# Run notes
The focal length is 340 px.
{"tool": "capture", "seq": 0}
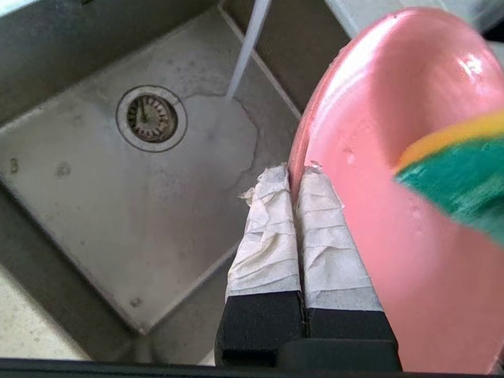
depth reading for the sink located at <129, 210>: 55.9 cm
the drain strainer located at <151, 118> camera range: 59.5 cm
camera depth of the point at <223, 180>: 61.6 cm
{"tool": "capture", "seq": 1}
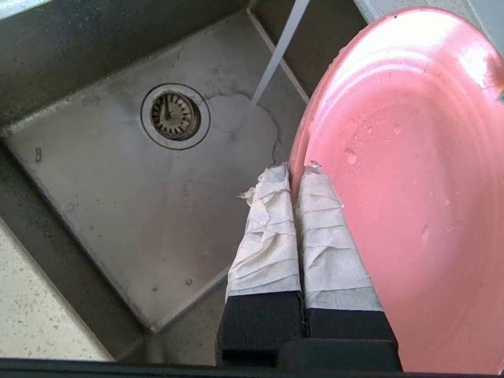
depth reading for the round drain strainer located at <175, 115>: 59.7 cm
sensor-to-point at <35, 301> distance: 29.9 cm
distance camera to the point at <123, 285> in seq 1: 52.8 cm
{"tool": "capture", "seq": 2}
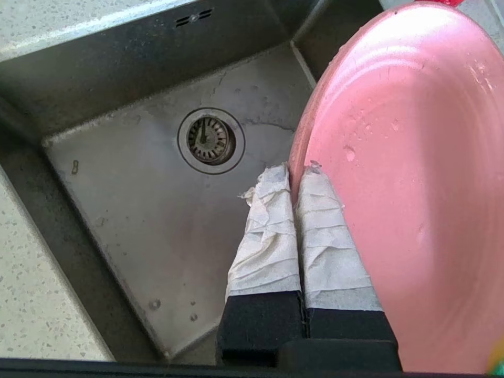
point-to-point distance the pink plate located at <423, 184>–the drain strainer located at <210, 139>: 44.4 cm
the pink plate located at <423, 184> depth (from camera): 20.0 cm
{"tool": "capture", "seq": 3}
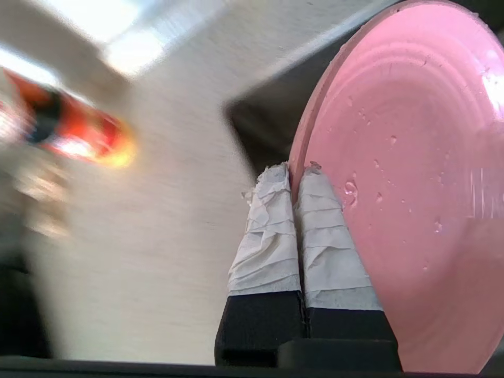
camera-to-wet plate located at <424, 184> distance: 19.4 cm
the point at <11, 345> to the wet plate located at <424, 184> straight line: 45.0 cm
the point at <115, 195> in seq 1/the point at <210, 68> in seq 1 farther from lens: the point at <210, 68> in seq 1
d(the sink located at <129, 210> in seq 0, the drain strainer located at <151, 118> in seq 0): 16.4 cm
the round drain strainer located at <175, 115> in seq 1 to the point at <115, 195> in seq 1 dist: 17.2 cm
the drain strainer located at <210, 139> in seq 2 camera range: 59.9 cm
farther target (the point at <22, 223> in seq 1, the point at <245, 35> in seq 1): the point at <245, 35> in seq 1
